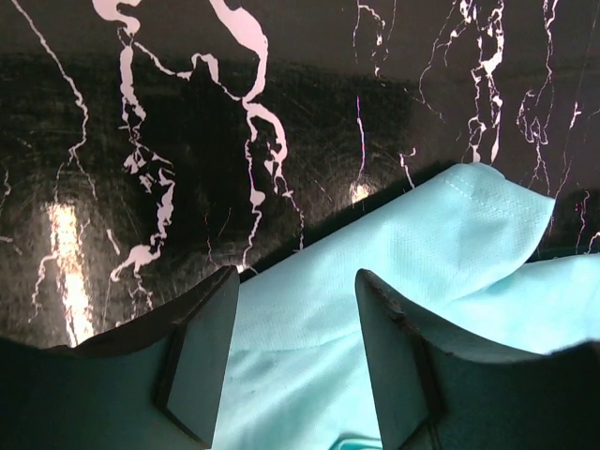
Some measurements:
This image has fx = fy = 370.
1. Estimate the camera's range to the pinched teal cloth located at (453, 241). Reply in plain English.
I'd say 19.3 cm.
2. Would you say the pinched teal cloth is left or right of the gripper? Reply in plain English.
Right, as far as I can tell.
